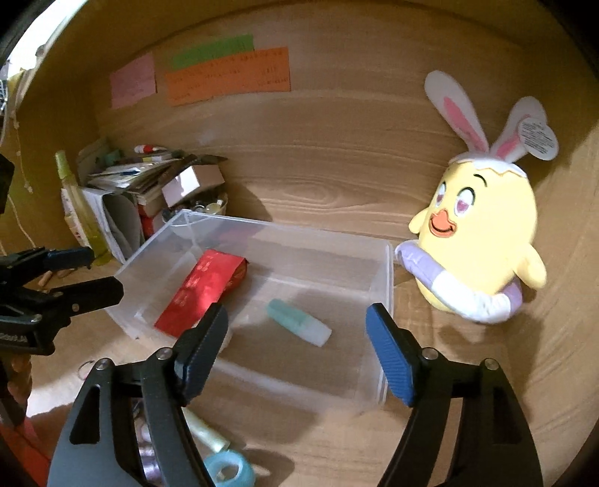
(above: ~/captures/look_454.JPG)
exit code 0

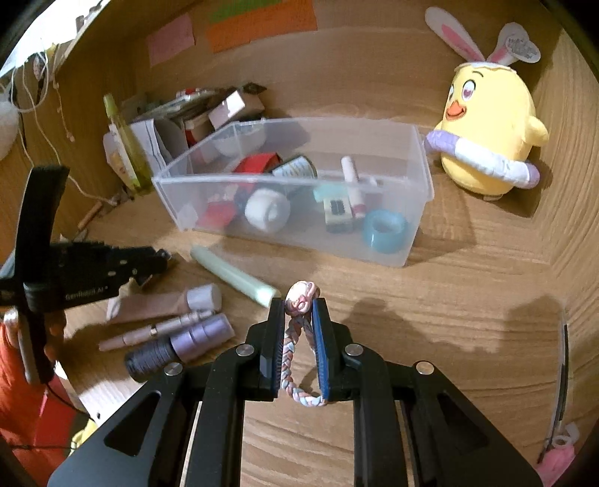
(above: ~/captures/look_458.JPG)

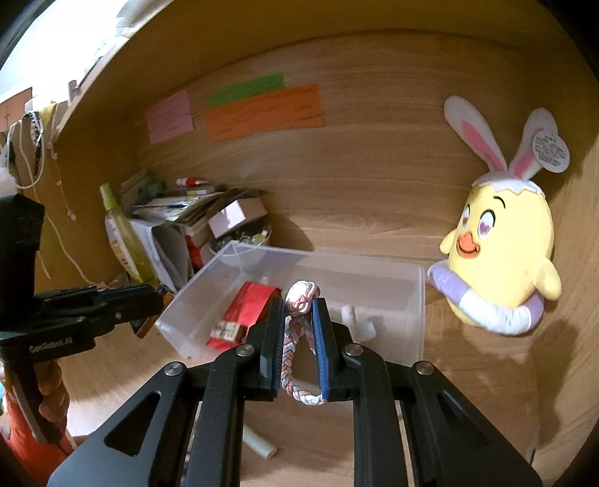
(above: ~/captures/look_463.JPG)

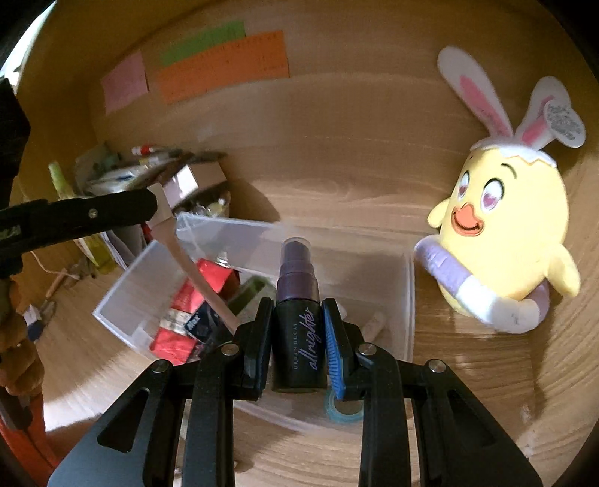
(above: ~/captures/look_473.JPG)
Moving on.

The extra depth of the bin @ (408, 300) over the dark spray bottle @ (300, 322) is 2 inches.
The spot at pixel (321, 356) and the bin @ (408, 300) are 3 inches apart.
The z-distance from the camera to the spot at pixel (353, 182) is 11 inches.
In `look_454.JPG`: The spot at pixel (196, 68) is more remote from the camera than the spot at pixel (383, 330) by 6 inches.
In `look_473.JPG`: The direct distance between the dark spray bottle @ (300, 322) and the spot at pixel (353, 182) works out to 9 inches.
